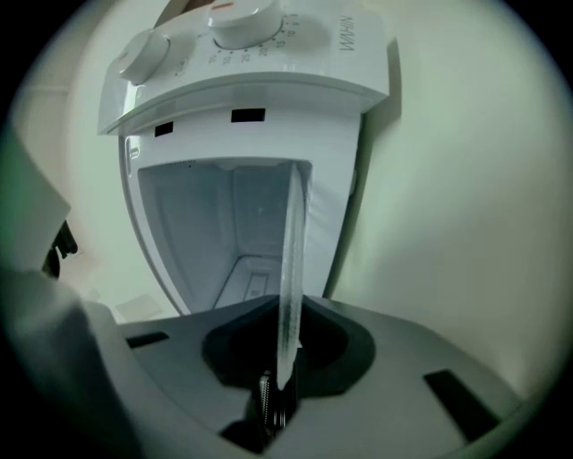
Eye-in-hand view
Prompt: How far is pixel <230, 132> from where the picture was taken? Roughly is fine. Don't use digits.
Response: Seventy-nine millimetres.

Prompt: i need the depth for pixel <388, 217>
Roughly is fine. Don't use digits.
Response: Eighty-two millimetres.

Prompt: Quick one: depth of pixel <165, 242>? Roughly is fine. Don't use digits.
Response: One hundred forty-two millimetres.

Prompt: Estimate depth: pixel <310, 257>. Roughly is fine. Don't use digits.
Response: One hundred twenty-three millimetres.

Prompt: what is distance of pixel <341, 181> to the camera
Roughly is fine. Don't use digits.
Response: Ninety-one millimetres.

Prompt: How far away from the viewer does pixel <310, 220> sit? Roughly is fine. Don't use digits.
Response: One hundred six millimetres.

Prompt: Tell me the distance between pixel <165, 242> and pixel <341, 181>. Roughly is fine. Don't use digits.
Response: Two hundred sixteen millimetres.

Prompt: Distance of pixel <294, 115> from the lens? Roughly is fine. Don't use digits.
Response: Seventy-four millimetres.

